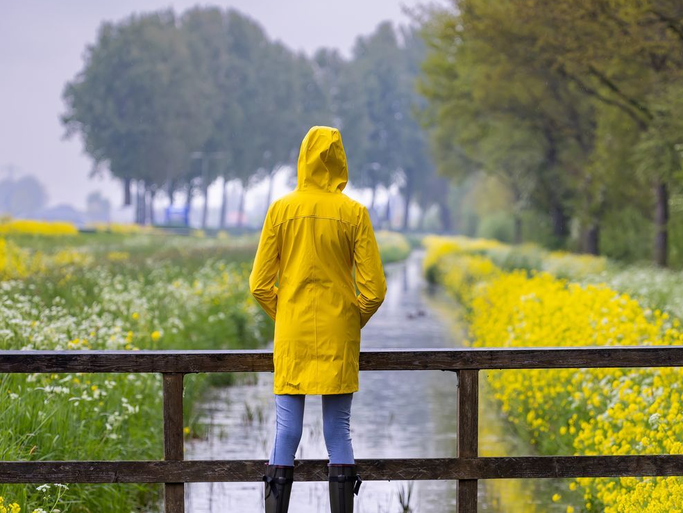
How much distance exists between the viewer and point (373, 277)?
12.9 metres

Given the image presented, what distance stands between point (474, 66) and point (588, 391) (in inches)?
1957

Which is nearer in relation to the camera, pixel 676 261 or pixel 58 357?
pixel 58 357

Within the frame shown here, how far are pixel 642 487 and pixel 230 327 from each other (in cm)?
2871

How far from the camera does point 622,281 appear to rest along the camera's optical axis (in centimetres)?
4374

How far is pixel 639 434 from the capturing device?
19.9m

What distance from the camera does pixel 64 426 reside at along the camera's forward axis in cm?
2017

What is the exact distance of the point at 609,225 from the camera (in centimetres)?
7559

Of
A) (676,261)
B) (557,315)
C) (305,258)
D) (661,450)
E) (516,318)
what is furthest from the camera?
(676,261)

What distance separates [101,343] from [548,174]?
54.3 meters

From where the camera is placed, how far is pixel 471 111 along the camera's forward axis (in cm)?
7826

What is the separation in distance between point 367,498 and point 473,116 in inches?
2153

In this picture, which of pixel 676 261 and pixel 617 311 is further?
pixel 676 261

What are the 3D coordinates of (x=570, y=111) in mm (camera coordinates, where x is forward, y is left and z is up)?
(71138, -5689, 3601)

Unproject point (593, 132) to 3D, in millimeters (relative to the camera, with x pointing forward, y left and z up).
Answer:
(70121, -6171, 3040)

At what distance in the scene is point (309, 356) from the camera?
42.1ft

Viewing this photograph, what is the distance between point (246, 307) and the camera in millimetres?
54286

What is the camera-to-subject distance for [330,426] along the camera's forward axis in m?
13.2

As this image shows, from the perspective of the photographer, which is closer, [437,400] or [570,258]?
[437,400]

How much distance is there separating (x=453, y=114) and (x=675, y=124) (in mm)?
26930

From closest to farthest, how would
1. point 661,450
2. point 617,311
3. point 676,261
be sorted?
point 661,450 → point 617,311 → point 676,261

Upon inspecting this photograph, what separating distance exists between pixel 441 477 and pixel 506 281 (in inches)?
1591

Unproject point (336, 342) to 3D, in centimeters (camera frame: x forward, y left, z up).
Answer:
(1281, 2, -38)
